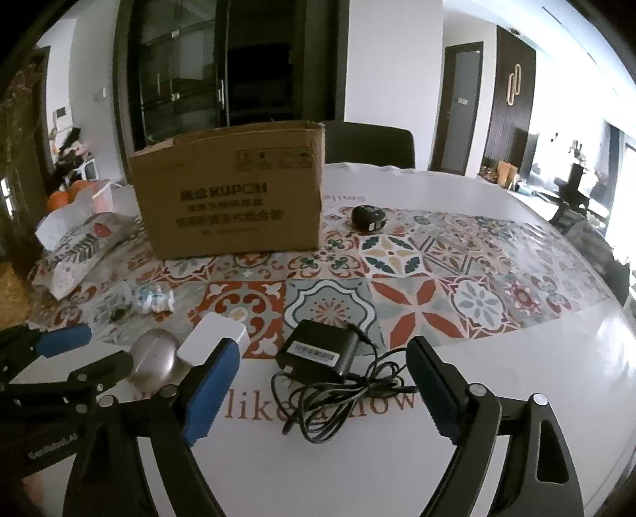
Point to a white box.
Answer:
[214, 337]

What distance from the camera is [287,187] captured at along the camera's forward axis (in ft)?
0.827

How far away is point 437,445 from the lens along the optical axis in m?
0.138

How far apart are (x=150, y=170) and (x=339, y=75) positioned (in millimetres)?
1345

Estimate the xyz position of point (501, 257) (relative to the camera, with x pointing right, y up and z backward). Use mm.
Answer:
(302, 28, -332)

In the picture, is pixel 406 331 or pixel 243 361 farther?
pixel 406 331

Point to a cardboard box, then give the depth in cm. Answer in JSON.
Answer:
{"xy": [229, 191], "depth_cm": 24.4}

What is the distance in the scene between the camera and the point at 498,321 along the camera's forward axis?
0.229 meters

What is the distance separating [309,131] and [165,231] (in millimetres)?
212

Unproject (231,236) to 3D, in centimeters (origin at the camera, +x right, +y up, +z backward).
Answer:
(-11.0, 4.5, -28.4)

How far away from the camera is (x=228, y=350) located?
0.332ft

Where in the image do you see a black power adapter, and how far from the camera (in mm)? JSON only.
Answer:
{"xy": [318, 352], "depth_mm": 171}

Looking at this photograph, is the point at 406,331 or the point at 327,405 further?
the point at 406,331

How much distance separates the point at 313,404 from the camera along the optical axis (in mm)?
158

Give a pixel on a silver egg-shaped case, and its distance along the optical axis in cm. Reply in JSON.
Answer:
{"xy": [152, 360], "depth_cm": 15.5}

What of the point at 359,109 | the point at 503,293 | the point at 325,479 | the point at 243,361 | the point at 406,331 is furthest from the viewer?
the point at 359,109

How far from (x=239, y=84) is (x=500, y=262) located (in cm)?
167.0

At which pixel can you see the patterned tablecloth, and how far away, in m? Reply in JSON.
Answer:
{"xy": [417, 286], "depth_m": 0.272}

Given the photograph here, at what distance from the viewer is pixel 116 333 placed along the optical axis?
7.77 inches

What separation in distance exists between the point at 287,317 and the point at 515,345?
25.5 centimetres

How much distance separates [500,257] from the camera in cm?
33.0

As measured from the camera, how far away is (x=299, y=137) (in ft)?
0.714
